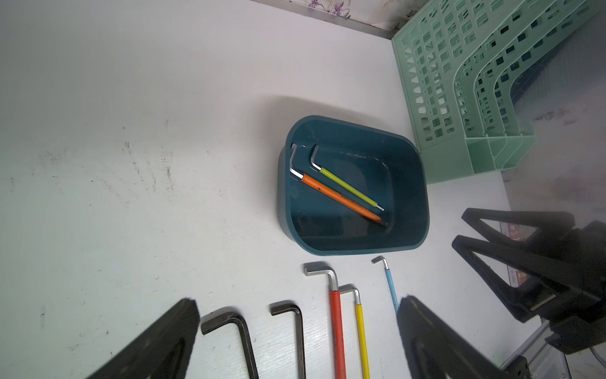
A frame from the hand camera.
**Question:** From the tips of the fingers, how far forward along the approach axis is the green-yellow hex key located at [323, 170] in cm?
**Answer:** 24.5

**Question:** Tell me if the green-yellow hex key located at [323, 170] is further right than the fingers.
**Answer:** Yes

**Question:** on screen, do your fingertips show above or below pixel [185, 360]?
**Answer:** Above

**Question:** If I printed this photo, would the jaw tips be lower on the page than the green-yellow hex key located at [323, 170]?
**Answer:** Yes

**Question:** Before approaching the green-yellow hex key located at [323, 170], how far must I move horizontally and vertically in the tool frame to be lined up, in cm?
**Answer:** 3.7 to the right, then 4.1 down

